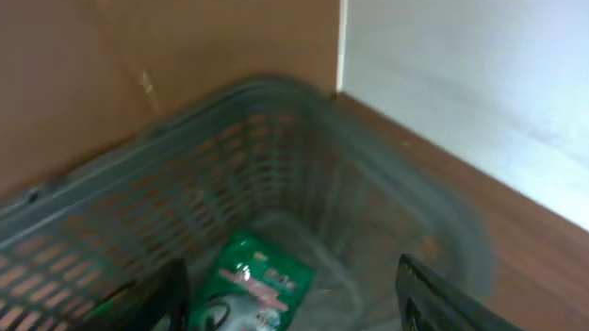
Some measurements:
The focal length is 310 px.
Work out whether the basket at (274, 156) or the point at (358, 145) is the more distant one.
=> basket at (274, 156)
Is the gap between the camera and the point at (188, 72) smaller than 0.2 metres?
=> no
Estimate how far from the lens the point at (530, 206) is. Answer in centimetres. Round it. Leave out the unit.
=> 56
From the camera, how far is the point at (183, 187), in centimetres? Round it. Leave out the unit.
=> 37
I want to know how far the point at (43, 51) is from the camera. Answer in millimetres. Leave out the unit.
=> 318
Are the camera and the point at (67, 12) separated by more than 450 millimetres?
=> no
